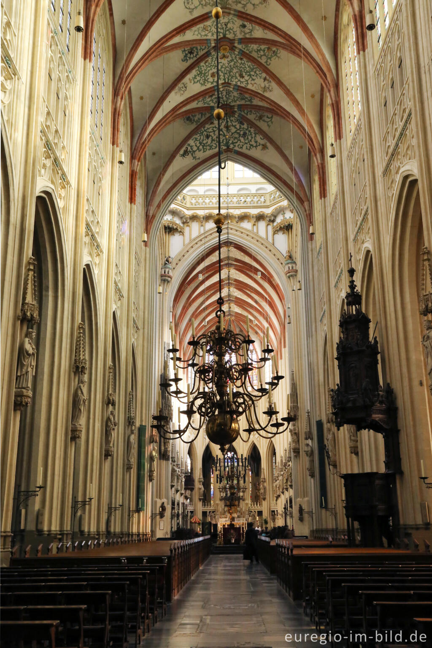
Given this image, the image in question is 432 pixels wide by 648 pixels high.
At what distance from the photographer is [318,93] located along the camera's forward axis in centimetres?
2322

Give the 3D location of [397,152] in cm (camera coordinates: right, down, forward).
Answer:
(386, -365, 1319)

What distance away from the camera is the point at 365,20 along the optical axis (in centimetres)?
1562

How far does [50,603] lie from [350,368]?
9384 millimetres

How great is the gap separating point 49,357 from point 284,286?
23.3 m

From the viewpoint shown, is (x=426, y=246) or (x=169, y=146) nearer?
(x=426, y=246)

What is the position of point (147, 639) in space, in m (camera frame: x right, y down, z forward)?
(-0.73, 3.32, 6.51)

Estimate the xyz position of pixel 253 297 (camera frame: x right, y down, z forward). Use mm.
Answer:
(2734, -1909, 44781)

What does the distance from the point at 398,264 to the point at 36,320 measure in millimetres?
7890

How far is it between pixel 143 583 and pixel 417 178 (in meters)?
8.94

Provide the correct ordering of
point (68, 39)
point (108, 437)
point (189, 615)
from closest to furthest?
point (189, 615), point (68, 39), point (108, 437)

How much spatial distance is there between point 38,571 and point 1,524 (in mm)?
2742

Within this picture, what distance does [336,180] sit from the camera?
2181 centimetres

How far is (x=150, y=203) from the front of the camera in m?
27.6

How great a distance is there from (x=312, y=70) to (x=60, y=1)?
35.6 feet

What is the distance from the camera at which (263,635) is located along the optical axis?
21.1ft

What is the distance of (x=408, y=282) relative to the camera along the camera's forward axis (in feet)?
44.2

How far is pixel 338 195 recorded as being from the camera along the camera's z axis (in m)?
19.8

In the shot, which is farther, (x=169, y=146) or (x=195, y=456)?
(x=195, y=456)

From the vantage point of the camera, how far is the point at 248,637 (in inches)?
246

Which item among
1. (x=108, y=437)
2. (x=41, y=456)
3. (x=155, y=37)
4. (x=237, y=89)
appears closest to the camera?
(x=41, y=456)

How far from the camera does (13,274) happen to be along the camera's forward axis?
31.8 feet
